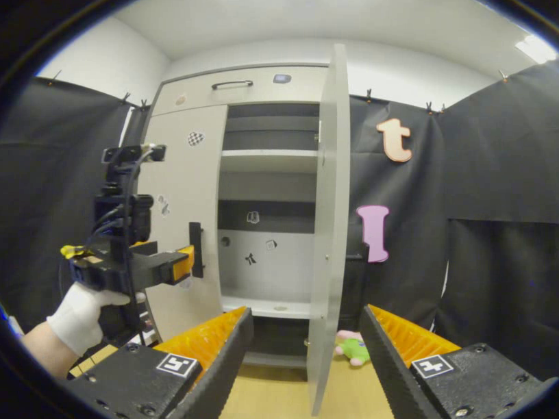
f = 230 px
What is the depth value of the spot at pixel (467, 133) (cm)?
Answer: 75.8 centimetres
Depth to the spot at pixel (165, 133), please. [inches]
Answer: 20.5 inches
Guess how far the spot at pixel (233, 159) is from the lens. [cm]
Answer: 58.1 centimetres
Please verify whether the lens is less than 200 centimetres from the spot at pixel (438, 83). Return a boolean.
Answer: true
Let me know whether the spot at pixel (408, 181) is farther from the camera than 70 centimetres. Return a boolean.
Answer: true
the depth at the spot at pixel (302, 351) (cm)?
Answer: 57.3 centimetres
